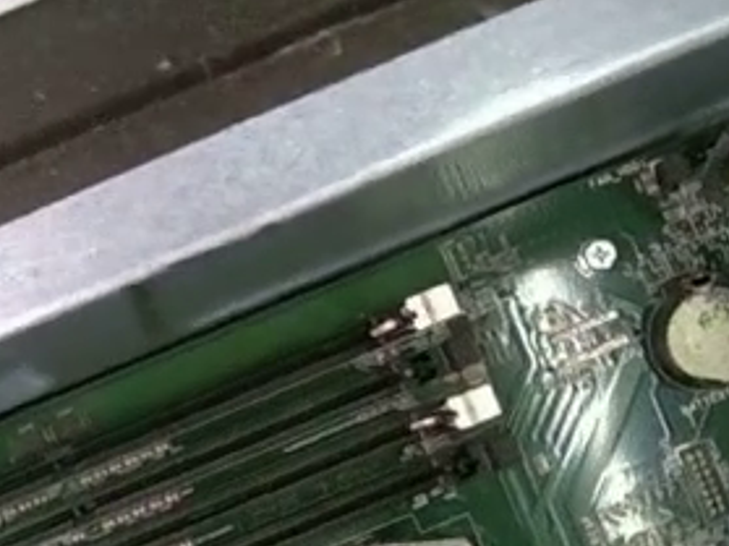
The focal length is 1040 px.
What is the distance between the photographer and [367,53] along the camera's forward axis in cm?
6.9

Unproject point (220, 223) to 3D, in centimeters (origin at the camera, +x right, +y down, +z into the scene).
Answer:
(-0.9, -0.3, 6.6)

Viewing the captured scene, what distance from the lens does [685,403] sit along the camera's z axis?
226 mm

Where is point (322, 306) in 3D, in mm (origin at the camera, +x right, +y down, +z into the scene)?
(-9, 7, 215)

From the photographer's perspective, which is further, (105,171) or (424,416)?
(424,416)

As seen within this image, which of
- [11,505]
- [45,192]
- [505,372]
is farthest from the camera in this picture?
[505,372]

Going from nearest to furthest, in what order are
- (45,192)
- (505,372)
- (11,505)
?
(45,192)
(11,505)
(505,372)

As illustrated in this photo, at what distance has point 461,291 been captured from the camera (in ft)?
0.73

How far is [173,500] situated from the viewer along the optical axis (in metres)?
0.20

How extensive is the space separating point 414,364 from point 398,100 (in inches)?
5.61

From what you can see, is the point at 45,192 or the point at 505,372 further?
the point at 505,372

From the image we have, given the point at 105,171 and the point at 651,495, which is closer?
the point at 105,171

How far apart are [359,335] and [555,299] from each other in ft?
0.14

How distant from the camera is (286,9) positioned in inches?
2.63

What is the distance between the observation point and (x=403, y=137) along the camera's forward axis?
0.07 m

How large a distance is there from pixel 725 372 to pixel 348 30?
0.17 meters

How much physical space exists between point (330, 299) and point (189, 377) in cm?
3.3

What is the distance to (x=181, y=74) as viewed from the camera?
66 millimetres

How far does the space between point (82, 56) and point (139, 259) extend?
0.01 m

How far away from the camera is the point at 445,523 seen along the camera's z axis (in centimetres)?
21.4

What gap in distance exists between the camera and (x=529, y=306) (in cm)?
22.4

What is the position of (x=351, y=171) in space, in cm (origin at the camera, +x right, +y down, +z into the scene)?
(-0.1, -0.6, 6.8)
